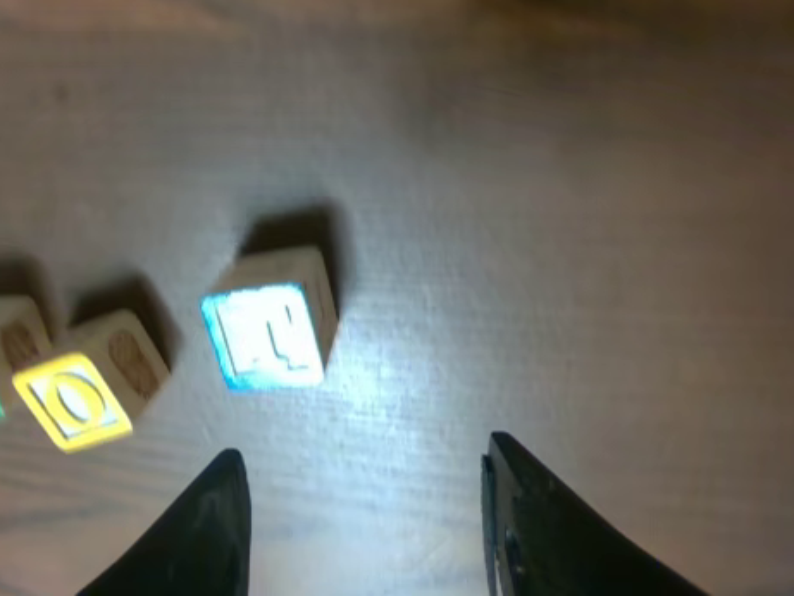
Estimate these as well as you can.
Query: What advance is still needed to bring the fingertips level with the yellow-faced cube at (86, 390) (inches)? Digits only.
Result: 2.7
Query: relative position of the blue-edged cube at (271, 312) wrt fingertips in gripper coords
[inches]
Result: left: 0.9, up: 0.0 and forward: 2.5
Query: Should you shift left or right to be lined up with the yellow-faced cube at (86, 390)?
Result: left
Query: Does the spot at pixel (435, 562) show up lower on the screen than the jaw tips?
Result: yes
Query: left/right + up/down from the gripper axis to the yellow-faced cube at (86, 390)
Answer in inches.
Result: left: 3.2 and down: 1.1
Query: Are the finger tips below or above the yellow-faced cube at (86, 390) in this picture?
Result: below
